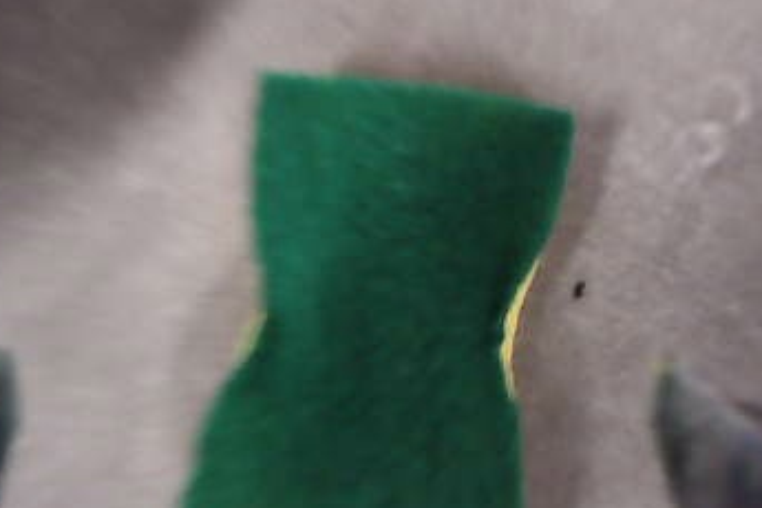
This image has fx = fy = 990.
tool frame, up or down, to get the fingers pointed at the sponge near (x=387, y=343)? down
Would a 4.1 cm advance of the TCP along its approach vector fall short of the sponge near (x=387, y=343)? yes
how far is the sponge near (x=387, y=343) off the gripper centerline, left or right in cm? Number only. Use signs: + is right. 1.0
